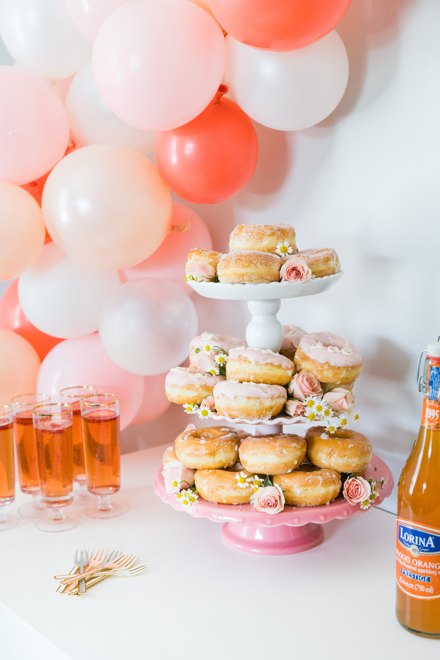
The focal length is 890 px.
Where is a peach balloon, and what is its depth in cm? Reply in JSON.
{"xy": [107, 206], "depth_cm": 120.7}
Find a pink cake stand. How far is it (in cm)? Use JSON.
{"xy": [281, 523], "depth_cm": 101.8}
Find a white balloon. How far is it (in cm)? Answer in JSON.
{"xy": [288, 81], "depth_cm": 113.0}
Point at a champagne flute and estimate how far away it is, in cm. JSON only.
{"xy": [55, 464], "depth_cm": 118.0}
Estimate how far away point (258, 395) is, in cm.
103.2
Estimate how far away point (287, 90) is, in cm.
113.6
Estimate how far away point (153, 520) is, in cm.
120.6
